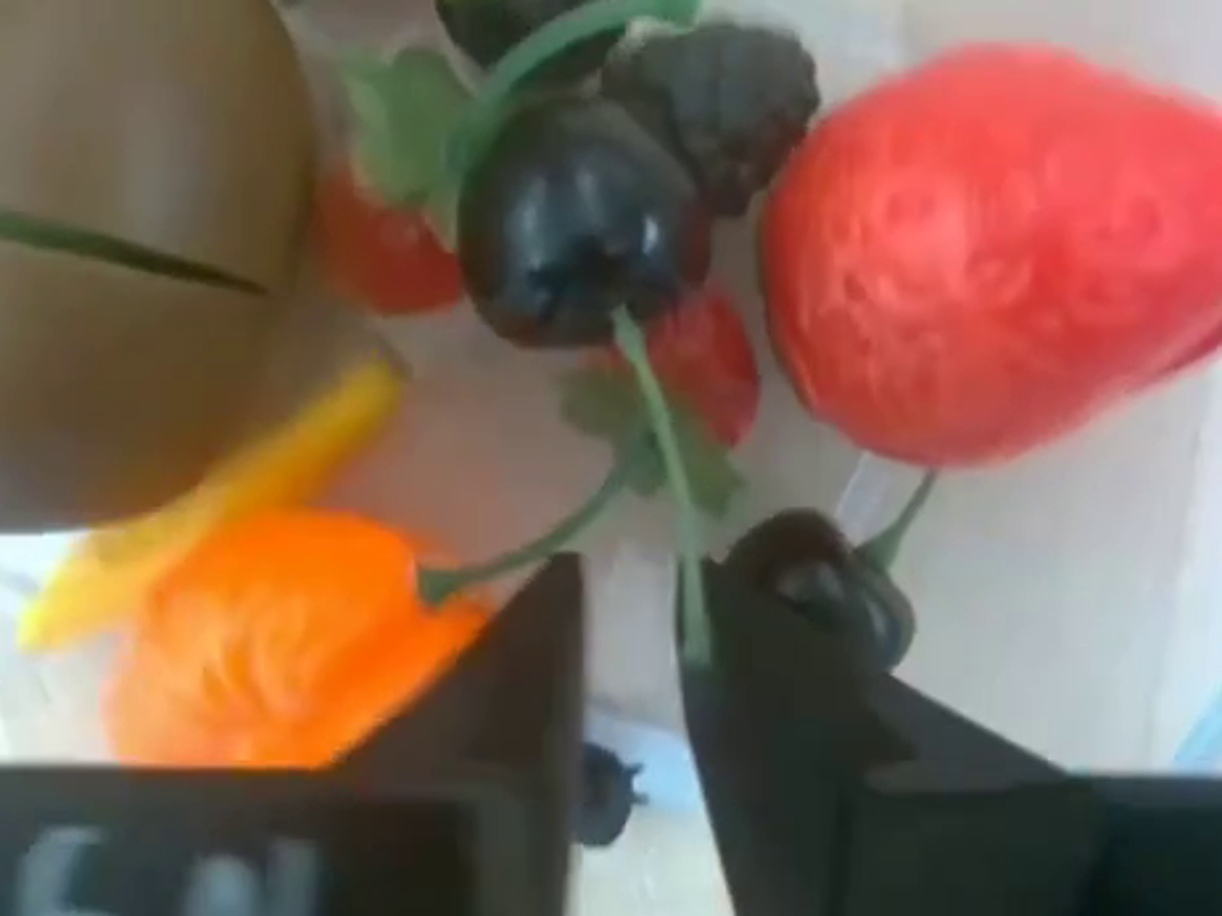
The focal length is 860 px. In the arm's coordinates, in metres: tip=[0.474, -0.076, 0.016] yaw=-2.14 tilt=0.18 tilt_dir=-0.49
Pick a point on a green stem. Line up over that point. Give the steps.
Green stem: pixel (703, 634)
Going straight down, the gripper lands at: (607, 550)
Error right in the image ≈ 0.007 m
Error up in the image ≈ 0.004 m
Image right, in the arm's axes = (cos(yaw), sin(yaw)) = (cos(-2.14), sin(-2.14)) = (-0.539, -0.842)
Image up, in the arm's axes = (-sin(yaw), cos(yaw)) = (0.842, -0.539)
Move = error right × image right + error up × image up = 0.007 × (-0.539, -0.842) + 0.004 × (0.842, -0.539) = (0.000, -0.008) m
New position = tip + move = (0.474, -0.076) + (0.000, -0.008) = (0.474, -0.084) m
Length of the move = √(0.000² + (-0.008)²) = 0.008 m
Lined up to begin with (within 0.02 m)? 0.008 < 0.02, so yes
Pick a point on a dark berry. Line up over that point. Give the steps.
Dark berry: pixel (713, 83)
Going straight down, the gripper lands at: (607, 550)
Error right in the image ≈ 0.009 m
Error up in the image ≈ 0.065 m
Image right, in the arm's axes = (cos(yaw), sin(yaw)) = (cos(-2.14), sin(-2.14)) = (-0.539, -0.842)
Image up, in the arm's axes = (-sin(yaw), cos(yaw)) = (0.842, -0.539)
Move = error right × image right + error up × image up = 0.009 × (-0.539, -0.842) + 0.065 × (0.842, -0.539) = (0.050, -0.043) m
New position = tip + move = (0.474, -0.076) + (0.050, -0.043) = (0.524, -0.119) m
Length of the move = √(0.050² + (-0.043)²) = 0.066 m
Lined up to begin with (within 0.02 m)? 0.066 ≥ 0.02, so no
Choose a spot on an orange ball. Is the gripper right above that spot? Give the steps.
Orange ball: pixel (291, 648)
Going straight down, the gripper lands at: (607, 550)
Error right in the image ≈ -0.040 m
Error up in the image ≈ -0.001 m
Image right, in the arm's axes = (cos(yaw), sin(yaw)) = (cos(-2.14), sin(-2.14)) = (-0.539, -0.842)
Image up, in the arm's axes = (-sin(yaw), cos(yaw)) = (0.842, -0.539)
Move = error right × image right + error up × image up = -0.040 × (-0.539, -0.842) + (-0.001) × (0.842, -0.539) = (0.021, 0.034) m
New position = tip + move = (0.474, -0.076) + (0.021, 0.034) = (0.495, -0.042) m
Length of the move = √(0.021² + 0.034²) = 0.040 m
Lined up (within 0.02 m)? 0.040 ≥ 0.02, so no
